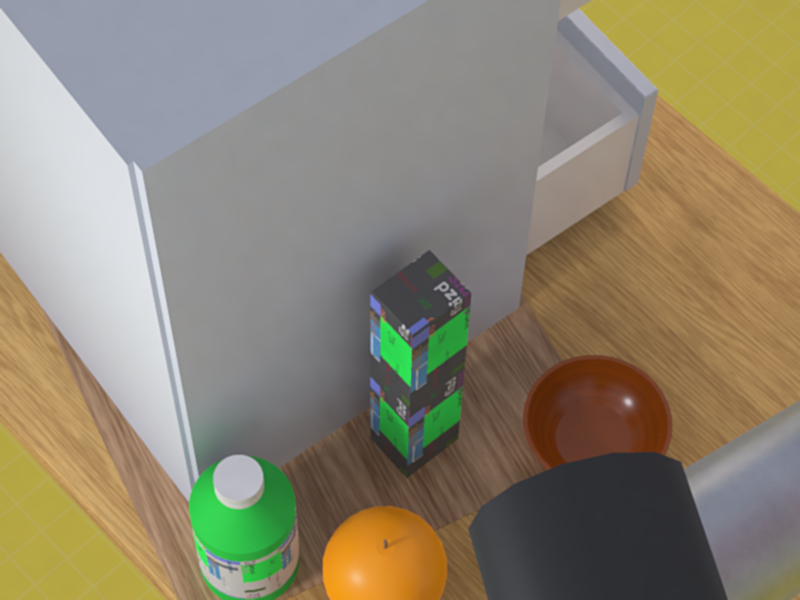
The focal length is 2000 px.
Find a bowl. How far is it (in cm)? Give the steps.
Position in the image: (595, 411)
Edges: (523, 418), (666, 399)
Size in the image = sqrt((666 - 523)^2 + (418 - 399)^2) = 144 px
Physical size ≈ 9.8 cm
Distance = focal length * physical size / size in the image = 2000 * 9.8 / 144 = 136.1 cm
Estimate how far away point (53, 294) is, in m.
1.34
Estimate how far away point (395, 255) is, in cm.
121.7
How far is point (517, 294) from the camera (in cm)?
139.5
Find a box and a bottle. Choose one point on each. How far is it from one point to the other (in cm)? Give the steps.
Box: pixel (417, 362), depth ≈ 120.7 cm
Bottle: pixel (245, 529), depth ≈ 121.8 cm
Gap in the image plane ≈ 14.6 cm
Depth gap = 121.8 - 120.7 = 1.1 cm
Straight-line distance = sqrt(gap in the image plane^2 + depth gap^2) = sqrt(14.6^2 + 1.1^2) = 14.6 cm
